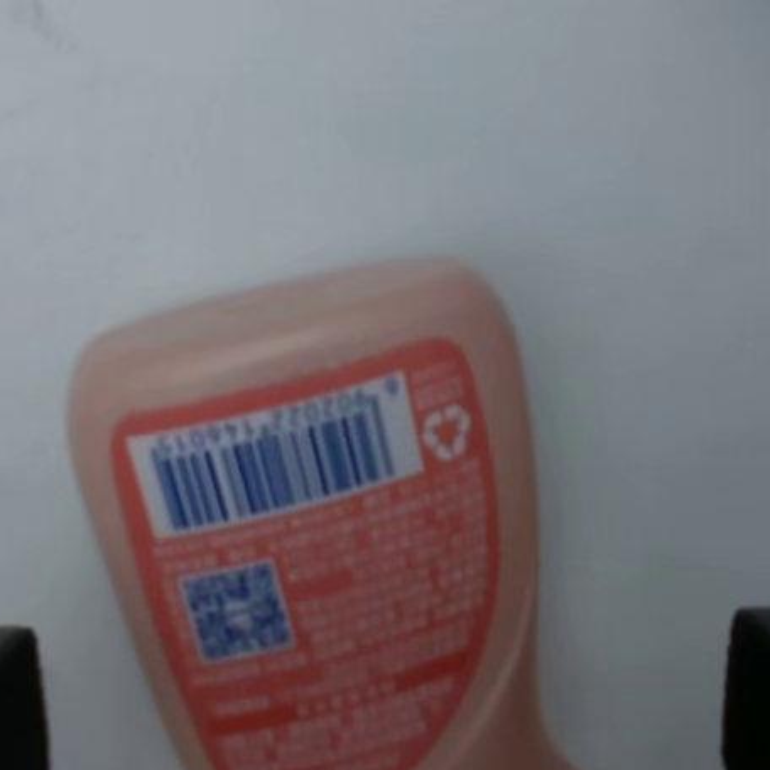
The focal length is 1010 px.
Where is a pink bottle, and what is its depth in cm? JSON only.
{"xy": [304, 451], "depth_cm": 11.9}
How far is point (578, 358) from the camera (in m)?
0.15
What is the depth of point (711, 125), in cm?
14.1
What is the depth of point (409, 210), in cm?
13.8
